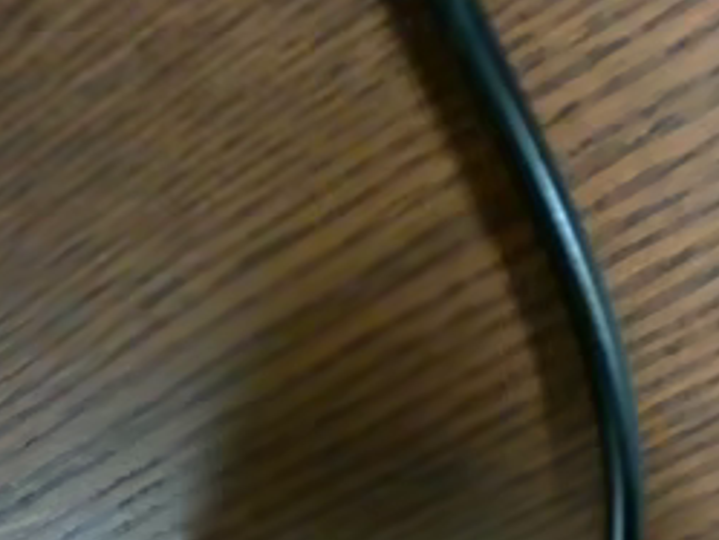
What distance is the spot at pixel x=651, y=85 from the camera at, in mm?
71
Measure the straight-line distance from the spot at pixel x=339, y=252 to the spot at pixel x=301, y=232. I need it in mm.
3
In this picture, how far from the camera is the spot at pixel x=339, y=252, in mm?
79
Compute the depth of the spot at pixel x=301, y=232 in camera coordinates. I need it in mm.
79
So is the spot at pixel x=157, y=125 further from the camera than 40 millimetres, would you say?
yes
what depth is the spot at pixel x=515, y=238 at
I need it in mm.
76
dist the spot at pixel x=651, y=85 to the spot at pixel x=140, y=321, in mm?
47
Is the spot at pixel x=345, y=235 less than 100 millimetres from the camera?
yes
